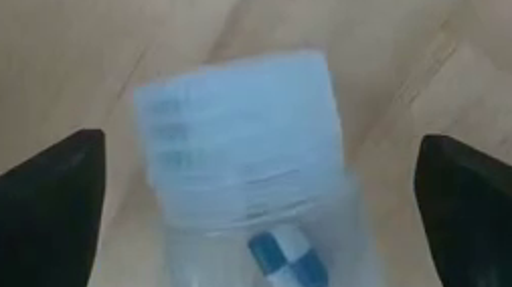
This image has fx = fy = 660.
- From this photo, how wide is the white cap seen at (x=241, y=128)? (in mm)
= 35
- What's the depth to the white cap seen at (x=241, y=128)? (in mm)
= 113
